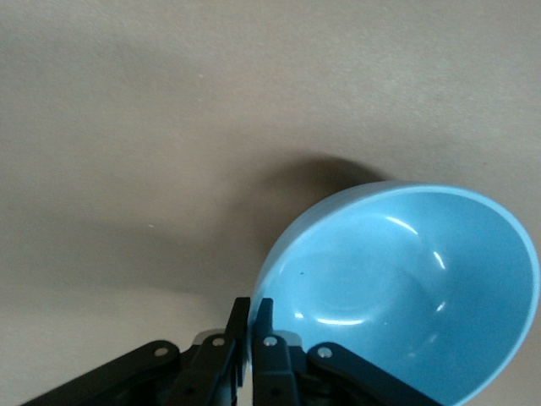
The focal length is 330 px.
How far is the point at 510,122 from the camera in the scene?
16.6 centimetres

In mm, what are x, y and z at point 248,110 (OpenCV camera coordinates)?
(-12, -44, 150)

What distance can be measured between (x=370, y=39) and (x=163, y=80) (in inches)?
3.67

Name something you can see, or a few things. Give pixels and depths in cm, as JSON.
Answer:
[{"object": "blue bowl", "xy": [407, 292], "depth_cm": 18.1}, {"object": "brown table", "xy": [127, 153], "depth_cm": 15.1}]

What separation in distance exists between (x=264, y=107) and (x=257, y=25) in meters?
0.034

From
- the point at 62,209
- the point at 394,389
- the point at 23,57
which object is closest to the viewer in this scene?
the point at 394,389

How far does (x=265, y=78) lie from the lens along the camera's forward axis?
146 millimetres

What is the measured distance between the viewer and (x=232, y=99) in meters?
0.148

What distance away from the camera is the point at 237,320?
13.9 centimetres

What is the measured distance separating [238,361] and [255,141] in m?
0.096

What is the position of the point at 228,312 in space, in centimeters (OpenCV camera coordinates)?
(-2.6, 6.1, 19.0)

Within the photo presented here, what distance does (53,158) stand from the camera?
0.148 metres

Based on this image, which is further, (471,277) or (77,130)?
(471,277)

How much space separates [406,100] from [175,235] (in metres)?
0.132

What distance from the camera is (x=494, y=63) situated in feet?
0.507

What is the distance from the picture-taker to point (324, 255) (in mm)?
172

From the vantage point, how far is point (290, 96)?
0.150m

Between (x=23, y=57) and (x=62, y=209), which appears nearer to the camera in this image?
(x=23, y=57)
